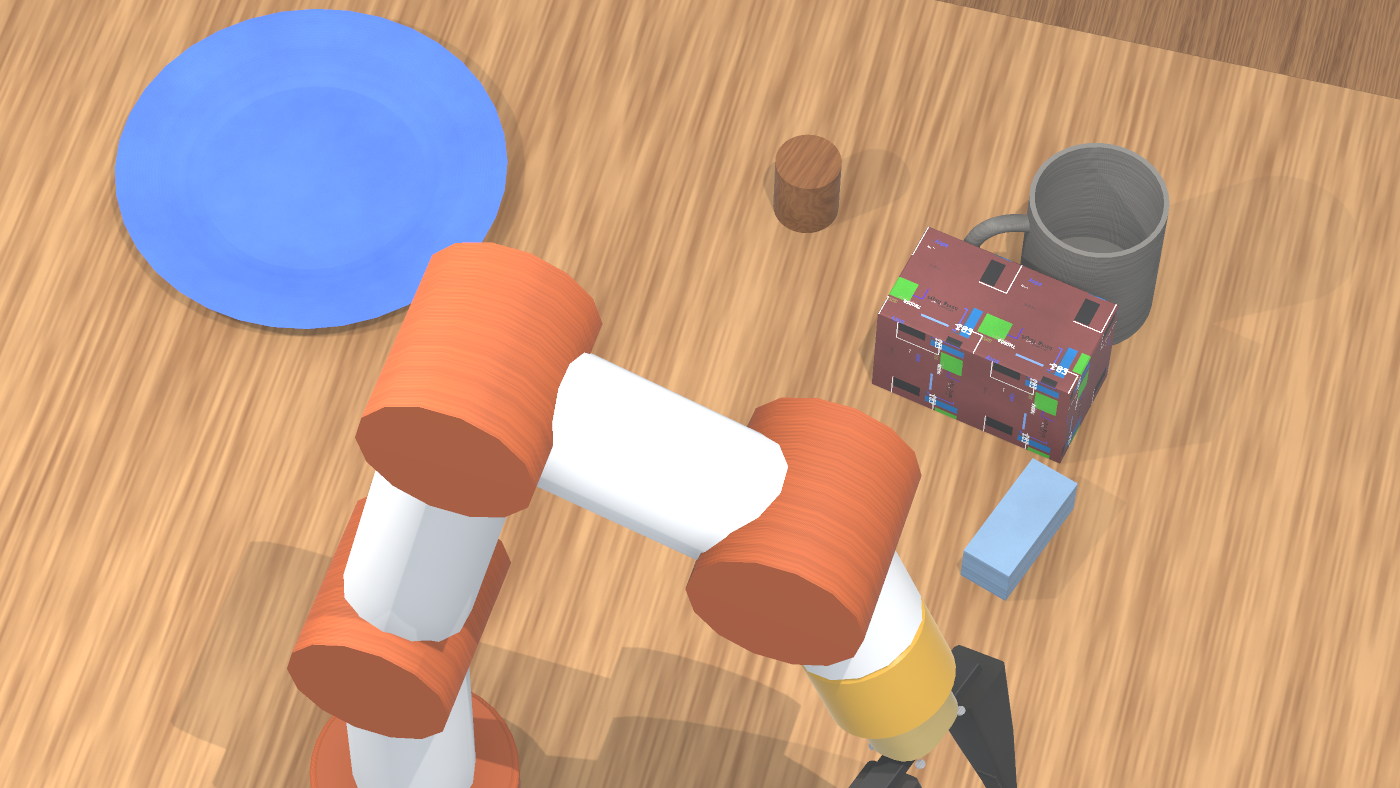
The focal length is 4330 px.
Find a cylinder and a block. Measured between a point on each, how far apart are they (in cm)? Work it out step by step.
Cylinder: at (807, 183), depth ~ 247.5 cm
Block: at (1018, 529), depth ~ 237.4 cm
Difference across the image ~ 22.5 cm
Depth difference = 247.5 - 237.4 = 10.1 cm
Total distance = sqrt(difference across the image**2 + depth difference**2) = sqrt(22.5**2 + 10.1**2) = 24.7 cm
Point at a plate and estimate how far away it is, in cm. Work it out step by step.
Location: (308, 167)
Edges: (116, 185), (505, 152)
Span in pixels = sqrt((505 - 116)**2 + (185 - 152)**2) = 390 px
Actual span ~ 22.6 cm
Depth = focal length * actual span / span in pixels = 4330 * 22.6 / 390 = 250.9 cm
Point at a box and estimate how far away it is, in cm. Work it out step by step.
Location: (993, 344)
Edges: (886, 298), (1099, 388)
Span in pixels = sqrt((1099 - 886)**2 + (388 - 298)**2) = 231 px
Actual span ~ 13.2 cm
Depth = focal length * actual span / span in pixels = 4330 * 13.2 / 231 = 247.4 cm
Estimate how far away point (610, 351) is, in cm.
246.5
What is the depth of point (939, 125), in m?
2.553
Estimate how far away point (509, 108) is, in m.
2.556
